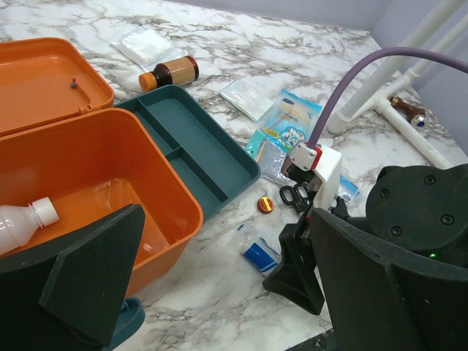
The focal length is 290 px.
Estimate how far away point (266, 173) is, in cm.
46.5
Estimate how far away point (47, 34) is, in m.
0.478
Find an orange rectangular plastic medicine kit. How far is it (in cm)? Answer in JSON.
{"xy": [78, 151], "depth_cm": 30.0}
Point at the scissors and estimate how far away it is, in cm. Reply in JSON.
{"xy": [296, 195], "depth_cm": 45.8}
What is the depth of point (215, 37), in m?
0.629
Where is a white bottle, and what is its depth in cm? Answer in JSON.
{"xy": [20, 222], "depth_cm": 28.2}
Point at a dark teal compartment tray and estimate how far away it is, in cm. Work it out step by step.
Position in the image: (213, 166)
Opposite edges: (152, 91), (235, 196)
Size in the image = √((235 - 152)² + (196 - 91)²) = 134 px
Real size ≈ 21.3 cm
Depth = focal length × real size / size in the image = 290 × 21.3 / 134 = 46.1 cm
